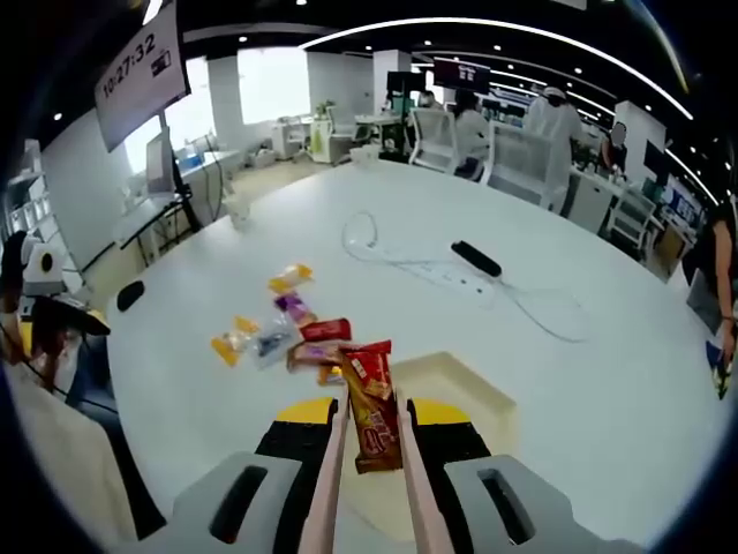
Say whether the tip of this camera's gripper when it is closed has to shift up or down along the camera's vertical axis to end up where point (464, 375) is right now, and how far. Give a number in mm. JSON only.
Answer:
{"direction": "down", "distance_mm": 53}

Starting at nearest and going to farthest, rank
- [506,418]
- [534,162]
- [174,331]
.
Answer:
1. [506,418]
2. [174,331]
3. [534,162]

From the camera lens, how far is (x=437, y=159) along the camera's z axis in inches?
69.70

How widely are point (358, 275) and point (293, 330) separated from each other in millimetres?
161

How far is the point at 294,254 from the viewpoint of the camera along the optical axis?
1.593ft

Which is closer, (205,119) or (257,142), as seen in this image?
(205,119)

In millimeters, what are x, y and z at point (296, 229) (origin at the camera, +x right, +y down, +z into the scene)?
(-185, -137, 562)

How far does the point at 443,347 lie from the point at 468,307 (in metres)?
0.094

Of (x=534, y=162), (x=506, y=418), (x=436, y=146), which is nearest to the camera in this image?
(x=506, y=418)

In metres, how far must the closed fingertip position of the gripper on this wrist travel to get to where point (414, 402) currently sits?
0.027

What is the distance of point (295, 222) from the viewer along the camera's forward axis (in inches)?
23.12

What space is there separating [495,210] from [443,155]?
1344 mm

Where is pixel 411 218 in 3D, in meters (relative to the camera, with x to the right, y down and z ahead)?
(0.094, -0.167, 0.590)

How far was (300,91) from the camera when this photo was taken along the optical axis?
12.183 feet

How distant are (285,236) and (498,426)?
0.549 meters

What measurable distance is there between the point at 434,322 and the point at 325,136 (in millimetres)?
3813

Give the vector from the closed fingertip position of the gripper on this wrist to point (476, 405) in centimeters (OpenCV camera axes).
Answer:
(11.3, 8.8, 12.2)

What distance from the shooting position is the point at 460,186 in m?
0.783

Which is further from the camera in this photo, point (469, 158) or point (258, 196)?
point (258, 196)

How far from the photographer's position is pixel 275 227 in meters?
0.570

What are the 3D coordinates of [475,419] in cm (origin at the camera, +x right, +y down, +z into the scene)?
(11.9, 15.6, 23.7)

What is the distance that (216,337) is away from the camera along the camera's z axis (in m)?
0.330

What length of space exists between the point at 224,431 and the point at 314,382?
14.2cm

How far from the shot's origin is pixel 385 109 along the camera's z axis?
3467 mm

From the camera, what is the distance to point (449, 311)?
1.219 feet

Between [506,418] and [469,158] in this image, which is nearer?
[506,418]

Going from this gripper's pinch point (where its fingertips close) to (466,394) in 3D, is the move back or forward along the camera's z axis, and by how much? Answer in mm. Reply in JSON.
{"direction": "forward", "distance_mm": 133}
